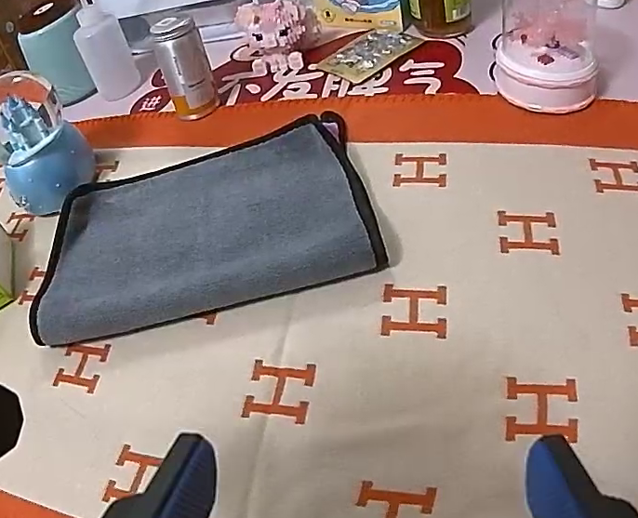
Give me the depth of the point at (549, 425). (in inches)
About 12.7 in
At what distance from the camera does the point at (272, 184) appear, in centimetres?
About 50.2 cm
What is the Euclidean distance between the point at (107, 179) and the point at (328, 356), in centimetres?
About 34.6 cm
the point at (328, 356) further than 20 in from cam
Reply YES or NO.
NO
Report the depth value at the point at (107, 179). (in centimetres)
About 58.8 cm
